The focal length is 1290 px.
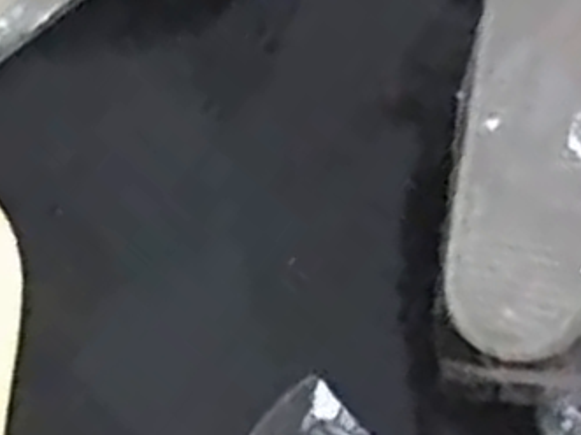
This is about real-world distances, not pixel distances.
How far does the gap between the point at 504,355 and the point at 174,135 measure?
0.241 meters

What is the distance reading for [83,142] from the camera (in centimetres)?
76.1

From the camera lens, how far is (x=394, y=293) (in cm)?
69.4

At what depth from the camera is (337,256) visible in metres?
0.711

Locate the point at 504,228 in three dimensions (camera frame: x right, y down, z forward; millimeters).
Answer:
(106, 6, 641)

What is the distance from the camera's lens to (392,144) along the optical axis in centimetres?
71.6

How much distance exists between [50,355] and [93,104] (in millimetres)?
151

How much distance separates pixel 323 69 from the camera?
0.737 m

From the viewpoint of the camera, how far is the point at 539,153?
62.7cm

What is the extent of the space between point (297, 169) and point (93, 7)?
0.167 m

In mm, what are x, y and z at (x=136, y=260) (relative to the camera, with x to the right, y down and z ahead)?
(-89, 25, 741)

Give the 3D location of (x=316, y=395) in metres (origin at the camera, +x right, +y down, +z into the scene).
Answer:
(0.013, 0.089, 0.645)

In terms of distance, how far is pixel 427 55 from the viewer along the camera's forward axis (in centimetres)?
71.5

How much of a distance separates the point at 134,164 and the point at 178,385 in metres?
0.134

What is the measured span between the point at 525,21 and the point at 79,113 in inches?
10.54

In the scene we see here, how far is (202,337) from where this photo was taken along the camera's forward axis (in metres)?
0.721

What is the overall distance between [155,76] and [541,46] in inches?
9.15

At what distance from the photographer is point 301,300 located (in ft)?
2.333
